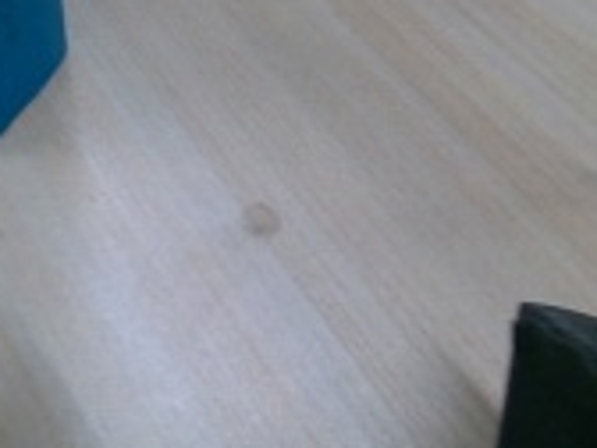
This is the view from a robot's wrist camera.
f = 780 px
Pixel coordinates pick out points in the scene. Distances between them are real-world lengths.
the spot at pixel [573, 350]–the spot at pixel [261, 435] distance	0.043 meters
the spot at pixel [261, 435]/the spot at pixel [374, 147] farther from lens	The spot at pixel [374, 147]
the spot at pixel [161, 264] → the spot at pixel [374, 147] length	0.043 meters
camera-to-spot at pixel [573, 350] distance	0.081 meters
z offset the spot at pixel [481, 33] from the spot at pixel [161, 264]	0.039 meters
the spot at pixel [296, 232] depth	0.125 meters
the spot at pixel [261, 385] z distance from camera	0.109 meters
